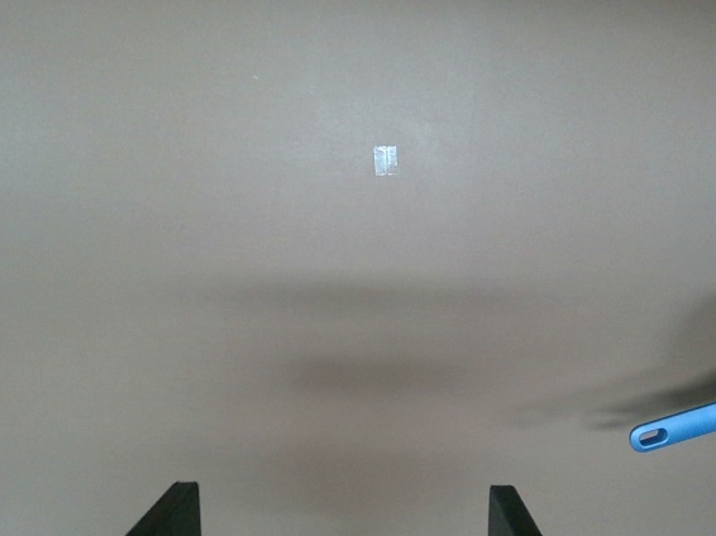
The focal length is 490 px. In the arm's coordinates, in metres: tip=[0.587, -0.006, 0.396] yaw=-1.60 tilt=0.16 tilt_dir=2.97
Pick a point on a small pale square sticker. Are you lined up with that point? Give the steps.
Small pale square sticker: at (386, 154)
Where the gripper would land: (375, 276)
Error right in the image ≈ 0.014 m
Error up in the image ≈ 0.130 m
Image right, in the arm's axes = (cos(yaw), sin(yaw)) = (cos(-1.60), sin(-1.60)) = (-0.029, -1.000)
Image up, in the arm's axes = (-sin(yaw), cos(yaw)) = (1.000, -0.029)
Move = error right · image right + error up · image up = 0.014 · (-0.029, -1.000) + 0.130 · (1.000, -0.029) = (0.130, -0.018) m
New position = tip + move = (0.587, -0.006) + (0.130, -0.018) = (0.717, -0.024) m
Length of the move = √(0.130² + (-0.018)²) = 0.131 m
Lined up (within 0.02 m)? 0.131 ≥ 0.02, so no
